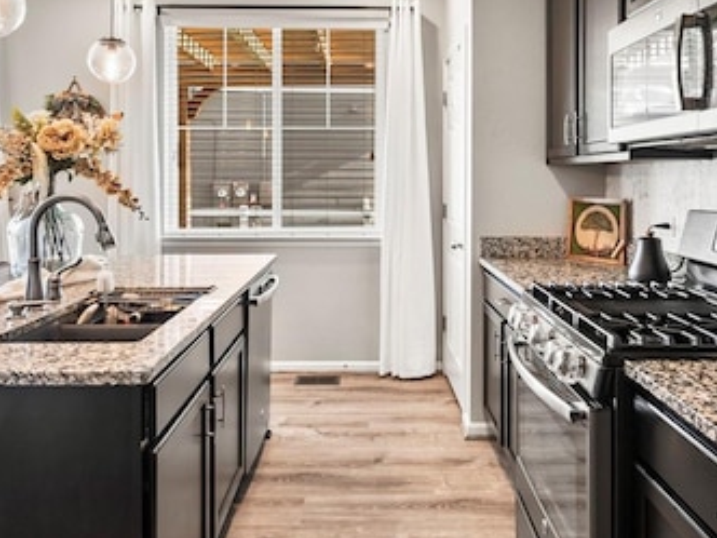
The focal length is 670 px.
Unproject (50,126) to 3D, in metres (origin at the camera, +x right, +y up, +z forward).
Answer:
(-1.05, 0.49, 2.29)

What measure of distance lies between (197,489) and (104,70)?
230 cm

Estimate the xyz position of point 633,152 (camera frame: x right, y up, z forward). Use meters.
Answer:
(1.00, 0.42, 2.38)

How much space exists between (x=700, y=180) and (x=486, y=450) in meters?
1.61

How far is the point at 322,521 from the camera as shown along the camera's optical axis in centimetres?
268

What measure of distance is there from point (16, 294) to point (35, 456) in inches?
37.6

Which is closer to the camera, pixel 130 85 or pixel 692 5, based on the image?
pixel 692 5

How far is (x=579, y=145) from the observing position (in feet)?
9.26

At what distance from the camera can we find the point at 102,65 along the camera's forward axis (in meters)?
3.37

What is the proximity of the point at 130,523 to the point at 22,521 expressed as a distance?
0.77 ft

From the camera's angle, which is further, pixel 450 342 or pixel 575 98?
pixel 450 342

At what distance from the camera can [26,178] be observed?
95.9 inches

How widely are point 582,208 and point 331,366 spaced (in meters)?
2.09

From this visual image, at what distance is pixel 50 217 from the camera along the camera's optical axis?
2540 millimetres

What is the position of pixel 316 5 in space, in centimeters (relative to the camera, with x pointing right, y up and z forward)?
(-28, 177, 436)

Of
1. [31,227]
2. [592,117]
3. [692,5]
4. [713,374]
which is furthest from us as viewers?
[592,117]

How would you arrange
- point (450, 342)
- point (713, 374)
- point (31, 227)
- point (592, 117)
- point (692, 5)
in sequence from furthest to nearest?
point (450, 342)
point (592, 117)
point (31, 227)
point (692, 5)
point (713, 374)

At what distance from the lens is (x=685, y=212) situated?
2633mm

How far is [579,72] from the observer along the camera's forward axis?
2.80 metres

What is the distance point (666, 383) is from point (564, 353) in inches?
16.1

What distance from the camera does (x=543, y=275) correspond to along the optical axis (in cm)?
275

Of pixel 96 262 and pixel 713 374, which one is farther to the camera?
pixel 96 262

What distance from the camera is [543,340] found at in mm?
1929
